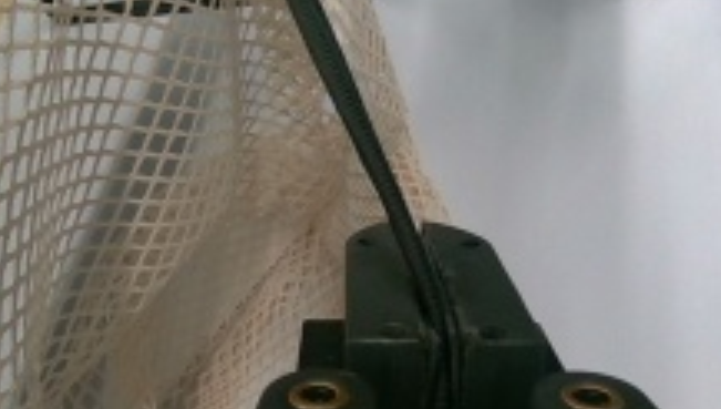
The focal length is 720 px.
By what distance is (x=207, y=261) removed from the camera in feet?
0.839

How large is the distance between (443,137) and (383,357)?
8.67 inches

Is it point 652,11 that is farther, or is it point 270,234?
point 652,11

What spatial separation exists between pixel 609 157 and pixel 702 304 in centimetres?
6.6

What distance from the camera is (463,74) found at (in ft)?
1.036

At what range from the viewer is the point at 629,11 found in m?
0.307

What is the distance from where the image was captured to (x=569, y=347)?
0.232 metres

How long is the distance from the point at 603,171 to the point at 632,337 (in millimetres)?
67

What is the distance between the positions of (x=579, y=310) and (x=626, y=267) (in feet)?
0.072

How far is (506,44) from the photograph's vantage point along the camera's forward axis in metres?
0.319

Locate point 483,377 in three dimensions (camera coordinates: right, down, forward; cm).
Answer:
(1.4, 2.0, 8.3)

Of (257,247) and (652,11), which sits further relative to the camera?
(652,11)

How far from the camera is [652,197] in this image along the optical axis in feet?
0.834

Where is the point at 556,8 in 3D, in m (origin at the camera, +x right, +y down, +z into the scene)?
(0.086, -0.085, 0.322)

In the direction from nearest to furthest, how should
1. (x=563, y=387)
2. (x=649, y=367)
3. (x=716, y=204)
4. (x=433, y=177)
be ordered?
(x=563, y=387) → (x=649, y=367) → (x=716, y=204) → (x=433, y=177)

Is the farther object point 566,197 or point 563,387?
point 566,197

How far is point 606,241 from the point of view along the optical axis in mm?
250

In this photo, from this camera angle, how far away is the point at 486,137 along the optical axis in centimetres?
29.2

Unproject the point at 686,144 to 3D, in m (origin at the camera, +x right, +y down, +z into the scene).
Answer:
(0.117, -0.021, 0.262)

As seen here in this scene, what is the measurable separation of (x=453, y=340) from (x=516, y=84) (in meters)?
0.233

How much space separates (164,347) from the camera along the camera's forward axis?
0.821 ft

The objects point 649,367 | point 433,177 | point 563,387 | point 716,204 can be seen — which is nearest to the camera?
point 563,387

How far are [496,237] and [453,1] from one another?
0.134 metres
